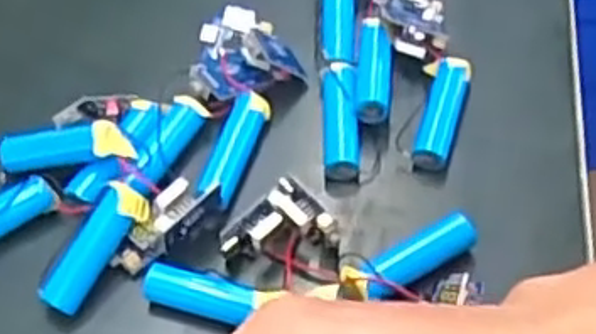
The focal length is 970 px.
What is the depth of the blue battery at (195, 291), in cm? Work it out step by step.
Edges: (142, 277), (255, 310)
Physical span ≈ 4.3 cm
Apparent span = sqrt((255 - 142)^2 + (310 - 277)^2) = 118 px
Depth = focal length * physical span / apparent span = 970 * 4.3 / 118 = 35.3 cm
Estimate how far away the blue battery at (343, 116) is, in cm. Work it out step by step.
Edges: (339, 64), (343, 182)
Physical span ≈ 4.9 cm
Apparent span = sqrt((343 - 339)^2 + (182 - 64)^2) = 118 px
Depth = focal length * physical span / apparent span = 970 * 4.9 / 118 = 40.3 cm
